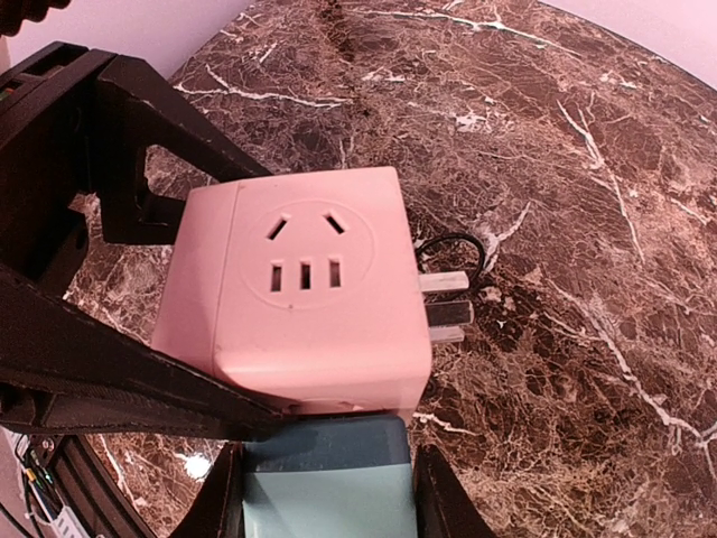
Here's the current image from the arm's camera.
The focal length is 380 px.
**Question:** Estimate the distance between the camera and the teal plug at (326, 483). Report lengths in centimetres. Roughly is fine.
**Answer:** 8 centimetres

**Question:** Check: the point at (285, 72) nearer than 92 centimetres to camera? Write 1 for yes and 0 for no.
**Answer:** 1

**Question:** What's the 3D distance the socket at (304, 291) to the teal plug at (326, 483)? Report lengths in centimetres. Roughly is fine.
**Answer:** 4 centimetres

